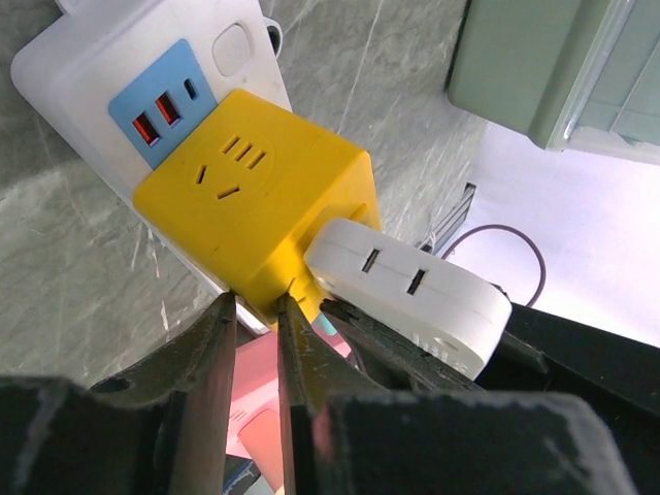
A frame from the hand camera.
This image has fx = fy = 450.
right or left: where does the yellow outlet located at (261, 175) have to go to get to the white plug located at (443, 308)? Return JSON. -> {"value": "right"}
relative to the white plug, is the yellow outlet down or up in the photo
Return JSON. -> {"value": "up"}
